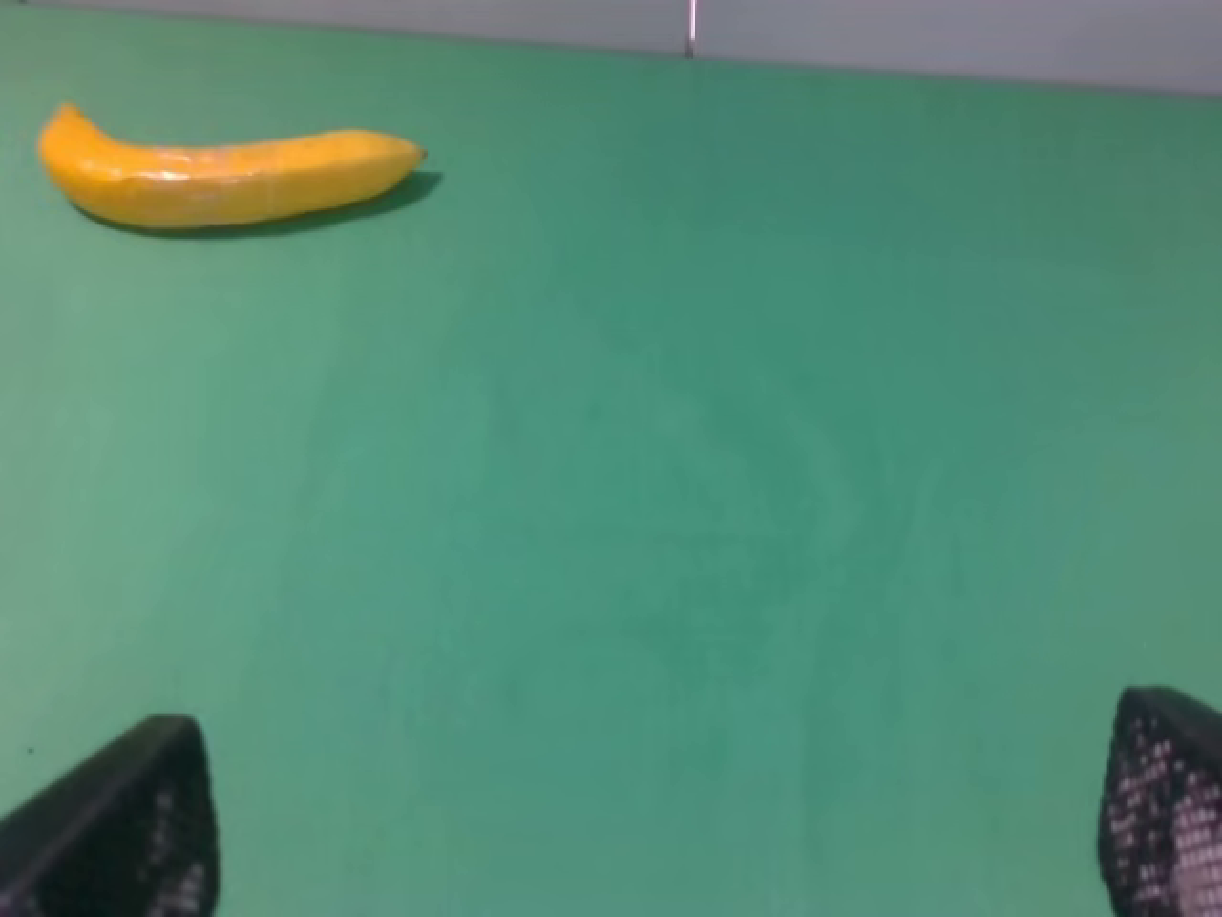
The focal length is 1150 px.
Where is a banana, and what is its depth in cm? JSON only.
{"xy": [226, 172], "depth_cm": 54.2}
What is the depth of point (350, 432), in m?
0.475
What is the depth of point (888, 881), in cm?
34.9
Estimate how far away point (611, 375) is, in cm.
49.4
